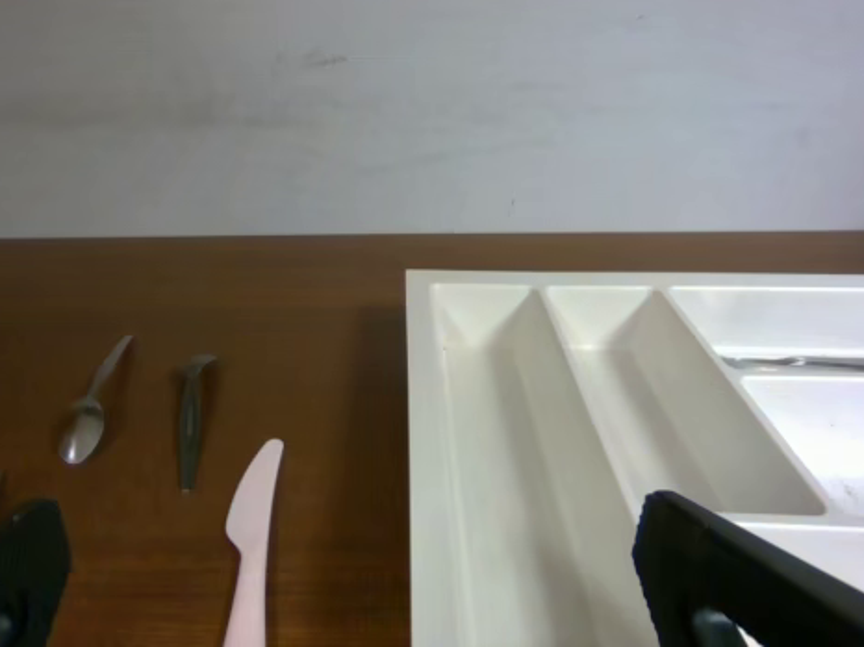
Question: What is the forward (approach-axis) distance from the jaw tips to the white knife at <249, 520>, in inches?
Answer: 6.2

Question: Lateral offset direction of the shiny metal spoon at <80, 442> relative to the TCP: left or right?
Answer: left

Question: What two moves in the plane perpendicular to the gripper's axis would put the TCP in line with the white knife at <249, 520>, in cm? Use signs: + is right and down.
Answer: -5.4, 15.6

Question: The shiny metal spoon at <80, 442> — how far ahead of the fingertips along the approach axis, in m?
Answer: 0.211

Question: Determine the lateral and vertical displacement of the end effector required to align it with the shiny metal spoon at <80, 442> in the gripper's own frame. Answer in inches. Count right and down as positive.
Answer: -6.3, 5.9

